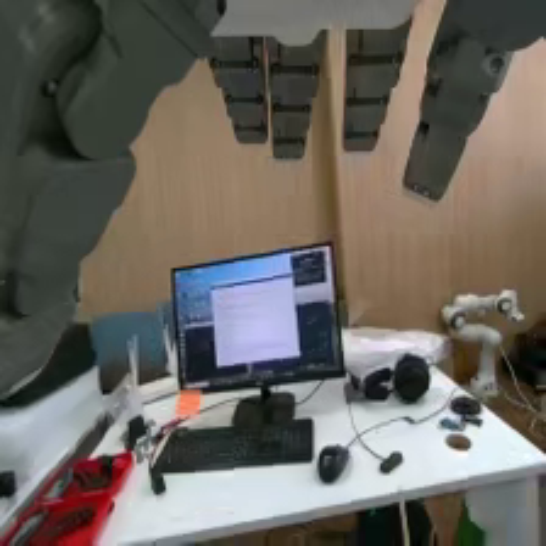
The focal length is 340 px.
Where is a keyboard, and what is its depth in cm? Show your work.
Location: (291, 442)
Opposite edges: (161, 453), (314, 440)
Size in pixels = √((314 - 161)² + (453 - 440)²) = 154 px
Physical size ≈ 44.1 cm
Distance from the camera = focal length · physical size / size in pixels = 340 · 44.1 / 154 = 97.4 cm
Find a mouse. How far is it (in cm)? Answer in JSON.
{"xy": [332, 459], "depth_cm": 79.3}
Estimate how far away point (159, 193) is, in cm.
279.1
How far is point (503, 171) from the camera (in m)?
2.715
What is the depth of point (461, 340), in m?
2.558
